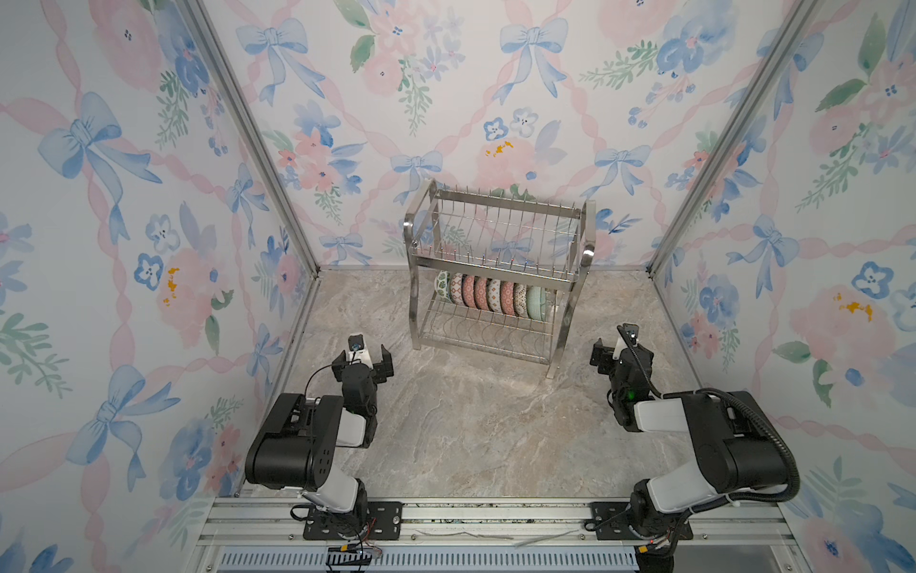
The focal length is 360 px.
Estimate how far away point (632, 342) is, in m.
0.788
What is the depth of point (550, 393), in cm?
94.7
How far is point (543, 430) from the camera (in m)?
0.883
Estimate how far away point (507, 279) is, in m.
0.729
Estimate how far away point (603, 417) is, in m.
0.902
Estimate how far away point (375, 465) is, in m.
0.827
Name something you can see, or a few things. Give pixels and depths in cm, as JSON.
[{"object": "black floral bowl", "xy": [468, 285], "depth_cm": 101.9}, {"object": "maroon patterned white bowl", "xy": [520, 289], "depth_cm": 100.7}, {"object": "black floral bowl", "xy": [506, 293], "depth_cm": 100.1}, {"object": "blue triangle pattern bowl", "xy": [457, 292], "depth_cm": 102.5}, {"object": "green leaf pattern bowl", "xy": [442, 284], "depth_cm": 102.5}]
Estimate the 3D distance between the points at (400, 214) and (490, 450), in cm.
71.8
